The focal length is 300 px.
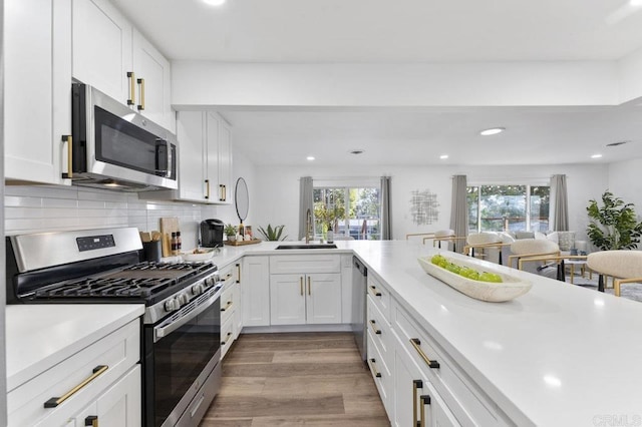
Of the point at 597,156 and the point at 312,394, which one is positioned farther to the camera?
the point at 597,156

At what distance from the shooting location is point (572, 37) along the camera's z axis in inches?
75.3

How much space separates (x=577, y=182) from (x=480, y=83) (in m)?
6.80

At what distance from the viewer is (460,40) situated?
194 cm

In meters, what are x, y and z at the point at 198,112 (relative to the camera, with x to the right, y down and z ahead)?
(-1.02, -0.84, 2.54)

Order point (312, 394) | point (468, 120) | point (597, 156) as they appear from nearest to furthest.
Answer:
point (312, 394) → point (468, 120) → point (597, 156)

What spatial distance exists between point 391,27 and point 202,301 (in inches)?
75.3

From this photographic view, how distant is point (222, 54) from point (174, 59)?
0.37 meters

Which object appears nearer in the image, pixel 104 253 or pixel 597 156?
pixel 104 253

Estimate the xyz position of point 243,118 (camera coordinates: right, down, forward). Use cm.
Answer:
(-86, -104, 336)

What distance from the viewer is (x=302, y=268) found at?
2982 mm

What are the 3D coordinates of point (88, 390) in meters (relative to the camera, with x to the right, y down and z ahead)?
(-0.68, 0.52, 0.89)

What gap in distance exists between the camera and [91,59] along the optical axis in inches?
54.8

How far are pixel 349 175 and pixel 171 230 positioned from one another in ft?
16.7

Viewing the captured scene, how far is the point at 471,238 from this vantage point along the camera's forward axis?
428 cm

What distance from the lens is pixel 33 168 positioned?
1083 mm

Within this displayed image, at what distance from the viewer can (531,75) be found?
2232 millimetres

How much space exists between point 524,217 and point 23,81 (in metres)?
8.57

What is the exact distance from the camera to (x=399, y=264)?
2.05 metres

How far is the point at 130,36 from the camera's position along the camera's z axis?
1705 millimetres

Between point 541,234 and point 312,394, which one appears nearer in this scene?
point 312,394

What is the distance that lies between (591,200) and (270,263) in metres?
7.48

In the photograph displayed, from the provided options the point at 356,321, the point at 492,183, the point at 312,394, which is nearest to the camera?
the point at 312,394
